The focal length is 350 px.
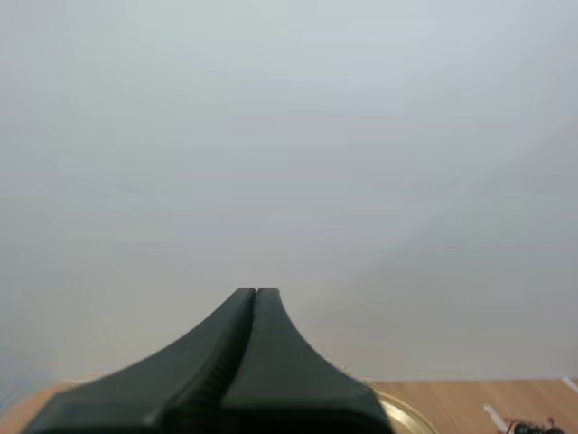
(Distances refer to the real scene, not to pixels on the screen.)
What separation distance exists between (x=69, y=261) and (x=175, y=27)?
1.136 feet

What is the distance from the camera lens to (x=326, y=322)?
20.81 inches

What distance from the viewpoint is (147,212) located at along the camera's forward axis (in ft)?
1.567

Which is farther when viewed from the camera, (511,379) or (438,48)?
(511,379)

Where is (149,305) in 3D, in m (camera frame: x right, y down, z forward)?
(-0.214, 0.130, 0.512)

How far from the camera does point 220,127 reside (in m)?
0.455

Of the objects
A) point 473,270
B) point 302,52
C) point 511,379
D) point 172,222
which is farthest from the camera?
point 511,379

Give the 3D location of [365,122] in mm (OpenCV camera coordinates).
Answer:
(92, -123, 463)

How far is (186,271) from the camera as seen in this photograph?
1.646ft

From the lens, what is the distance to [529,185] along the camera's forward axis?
0.493 meters

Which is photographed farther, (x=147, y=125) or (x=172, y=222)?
(x=172, y=222)

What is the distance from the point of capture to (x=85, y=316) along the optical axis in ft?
1.678

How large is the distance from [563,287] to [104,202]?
681mm

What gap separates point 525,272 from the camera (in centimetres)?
52.3

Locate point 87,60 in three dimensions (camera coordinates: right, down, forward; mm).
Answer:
(-252, -189, 420)

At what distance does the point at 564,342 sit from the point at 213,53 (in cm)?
67.0

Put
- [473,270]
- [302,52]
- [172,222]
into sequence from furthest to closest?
[473,270] → [172,222] → [302,52]

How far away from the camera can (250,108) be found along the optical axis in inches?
17.70

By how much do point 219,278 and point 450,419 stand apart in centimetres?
37.2

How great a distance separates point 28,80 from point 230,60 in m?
0.246

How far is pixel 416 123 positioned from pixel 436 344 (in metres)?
0.338

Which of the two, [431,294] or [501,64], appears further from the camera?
[431,294]

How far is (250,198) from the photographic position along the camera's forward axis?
0.480m
